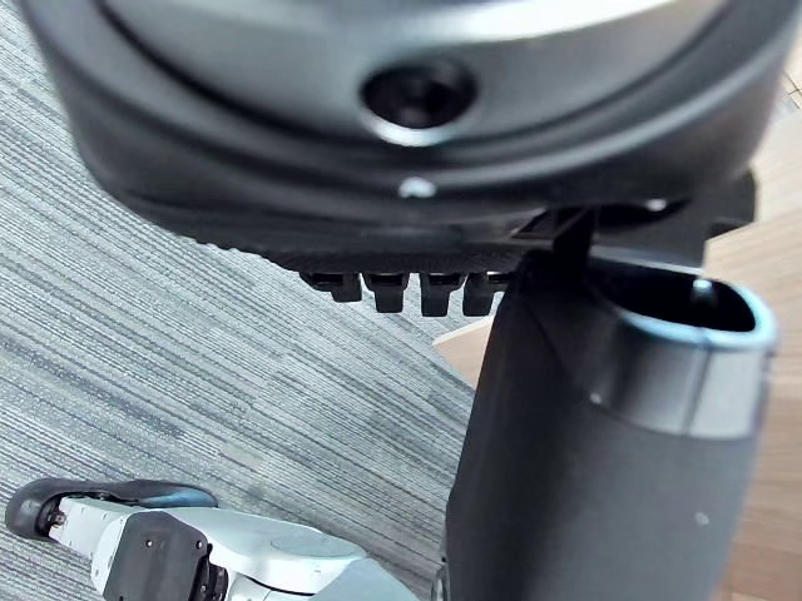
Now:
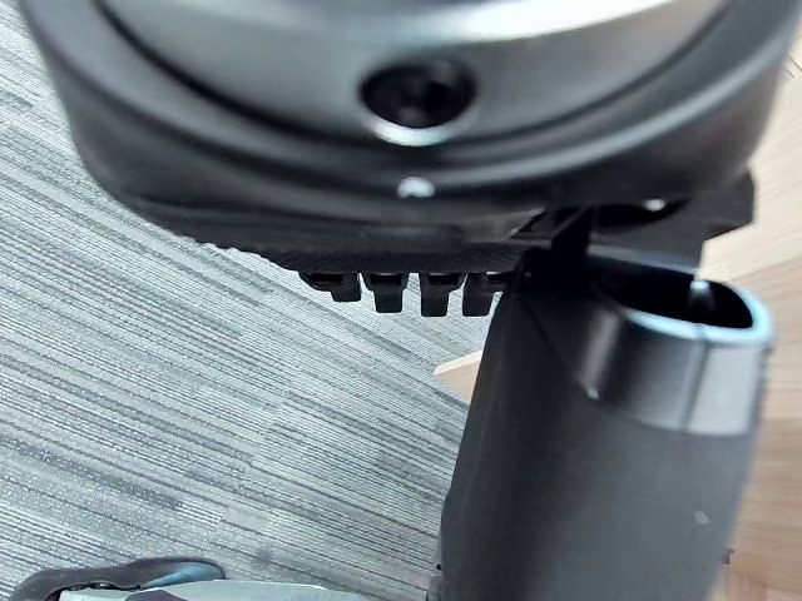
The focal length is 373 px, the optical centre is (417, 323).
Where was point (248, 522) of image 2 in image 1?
[244, 459]
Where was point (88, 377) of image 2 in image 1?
[107, 304]
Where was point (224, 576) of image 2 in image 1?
[218, 506]
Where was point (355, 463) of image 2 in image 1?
[349, 419]
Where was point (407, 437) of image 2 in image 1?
[401, 402]
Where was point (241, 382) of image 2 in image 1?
[250, 329]
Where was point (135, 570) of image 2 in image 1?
[134, 487]
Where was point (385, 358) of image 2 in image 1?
[387, 326]
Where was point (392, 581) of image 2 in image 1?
[374, 533]
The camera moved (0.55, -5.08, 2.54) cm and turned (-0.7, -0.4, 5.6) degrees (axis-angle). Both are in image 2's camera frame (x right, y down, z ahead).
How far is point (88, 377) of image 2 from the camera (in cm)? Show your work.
In image 1: (107, 304)
Lens distortion: small
Corrected for the turn = (107, 304) rotated by (0.7, 0.4, -5.6) degrees = (111, 330)
Disparity in y = 330 - 377 = -47 px
Pixels from centre = 330 - 323 = 7 px
Depth = (focal length * move down - pixels from centre * move ahead) / disparity = (373 * (-5.08) - 7 * 2.54) / (-47) = (-1894.84 - 17.78) / (-47) = -1912.62 / (-47) = 40.7 cm
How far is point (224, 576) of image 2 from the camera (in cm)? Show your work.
In image 1: (218, 506)
Lens distortion: small
Corrected for the turn = (218, 506) rotated by (0.7, 0.4, -5.6) degrees = (241, 518)
Disparity in y = 518 - 576 = -58 px
Pixels from centre = 518 - 323 = 195 px
Depth = (focal length * move down - pixels from centre * move ahead) / disparity = (373 * (-5.08) - 195 * 2.54) / (-58) = (-1894.84 - 495.3) / (-58) = -2390.14 / (-58) = 41.2 cm
